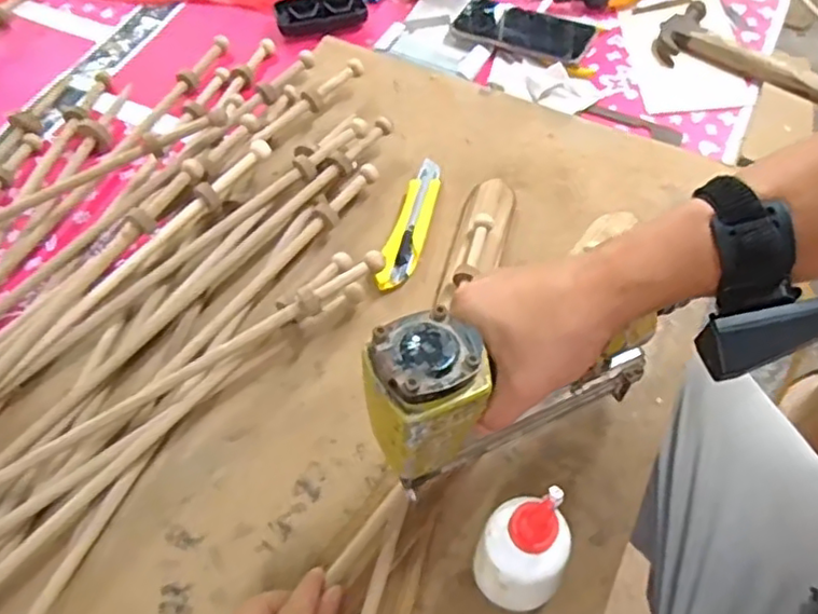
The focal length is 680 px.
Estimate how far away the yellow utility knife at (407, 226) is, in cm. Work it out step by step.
Edge pixels: (436, 163), (384, 293)
Physical size across the line of sight ≈ 13.6 cm
Size in pixels = sqrt((436 - 384)^2 + (293 - 163)^2) = 140 px
Depth = focal length * physical size / size in pixels = 680 * 13.6 / 140 = 66.1 cm
